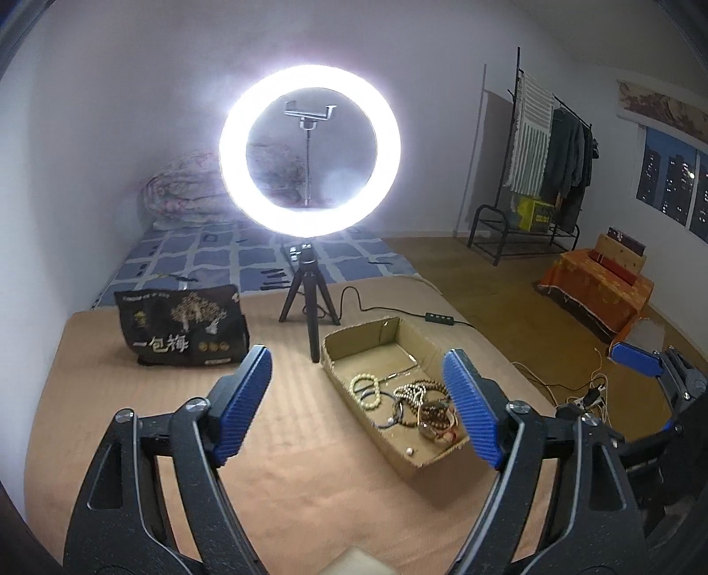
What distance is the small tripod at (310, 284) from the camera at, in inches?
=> 18.0
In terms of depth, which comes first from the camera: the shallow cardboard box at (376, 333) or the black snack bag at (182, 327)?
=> black snack bag
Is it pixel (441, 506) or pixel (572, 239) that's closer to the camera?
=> pixel (441, 506)
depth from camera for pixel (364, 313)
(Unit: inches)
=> 24.2
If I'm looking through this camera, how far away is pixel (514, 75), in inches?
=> 64.3
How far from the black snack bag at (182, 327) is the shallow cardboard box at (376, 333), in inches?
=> 13.7
